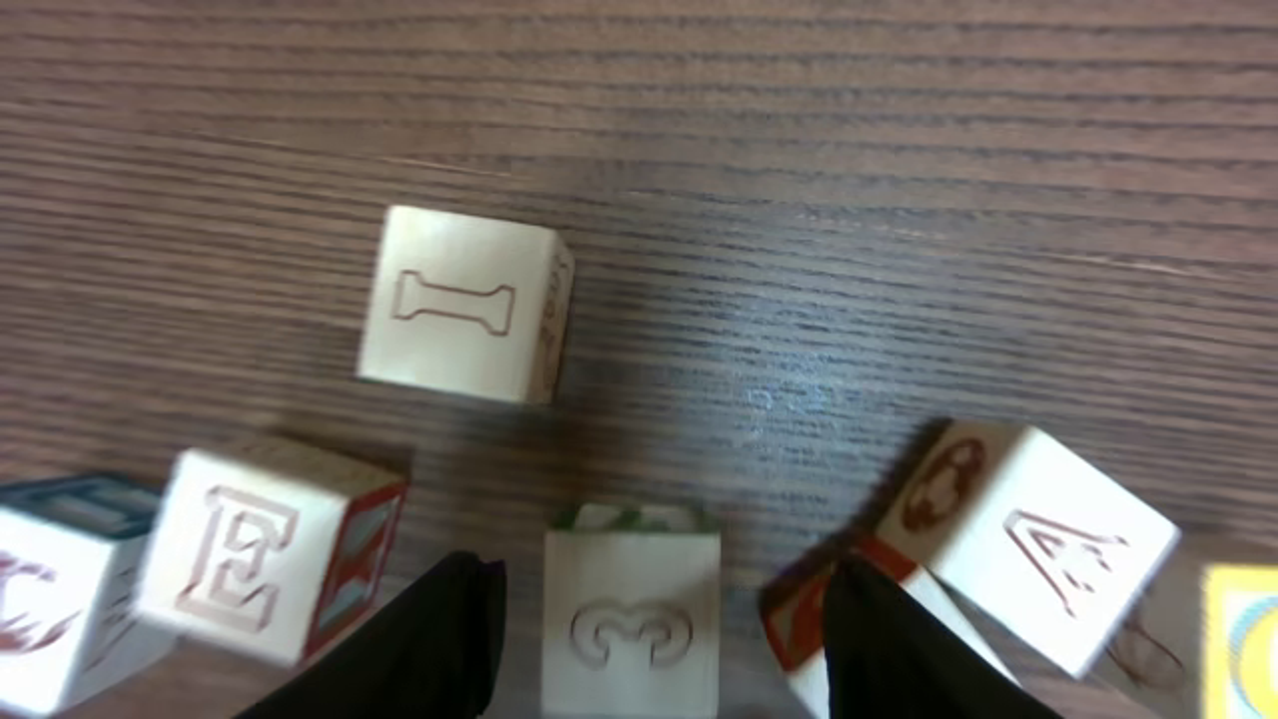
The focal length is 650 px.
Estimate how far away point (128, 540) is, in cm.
11.5
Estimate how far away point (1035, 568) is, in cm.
10.7
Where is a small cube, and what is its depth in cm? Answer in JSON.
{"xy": [472, 282], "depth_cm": 11.2}
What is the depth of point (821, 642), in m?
0.109
